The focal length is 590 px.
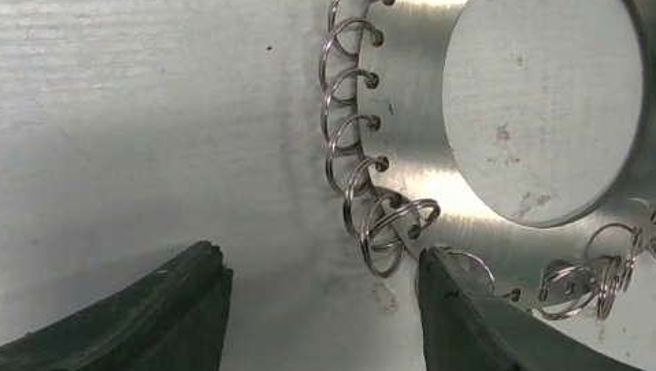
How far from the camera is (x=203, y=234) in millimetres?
151

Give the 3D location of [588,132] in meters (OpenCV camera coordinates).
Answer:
(0.088, -0.018, 0.198)

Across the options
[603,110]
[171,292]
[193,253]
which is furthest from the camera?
[603,110]

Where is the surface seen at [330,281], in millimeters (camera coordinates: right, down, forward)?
(1, 27, 167)

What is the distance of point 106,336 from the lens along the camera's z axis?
0.09 m

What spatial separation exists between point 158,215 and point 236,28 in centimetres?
5.0

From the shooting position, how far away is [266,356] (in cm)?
16.2

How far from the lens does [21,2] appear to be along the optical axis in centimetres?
13.0

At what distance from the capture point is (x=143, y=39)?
140 millimetres

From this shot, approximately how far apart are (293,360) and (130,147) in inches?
2.86

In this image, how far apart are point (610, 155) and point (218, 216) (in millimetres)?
137

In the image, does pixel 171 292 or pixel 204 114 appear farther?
pixel 204 114

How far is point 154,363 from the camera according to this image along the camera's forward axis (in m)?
0.10

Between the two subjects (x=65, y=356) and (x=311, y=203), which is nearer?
(x=65, y=356)

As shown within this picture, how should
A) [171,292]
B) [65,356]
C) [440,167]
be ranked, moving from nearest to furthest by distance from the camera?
1. [65,356]
2. [171,292]
3. [440,167]

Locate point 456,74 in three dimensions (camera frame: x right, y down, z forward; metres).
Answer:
(0.038, -0.033, 0.175)

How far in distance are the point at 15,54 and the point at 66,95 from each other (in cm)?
1.3

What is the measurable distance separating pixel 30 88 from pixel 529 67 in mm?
141

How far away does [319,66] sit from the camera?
15.8 centimetres

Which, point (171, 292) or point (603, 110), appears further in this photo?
point (603, 110)

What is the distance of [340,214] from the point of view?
0.17 m

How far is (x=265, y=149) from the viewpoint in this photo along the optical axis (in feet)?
0.51
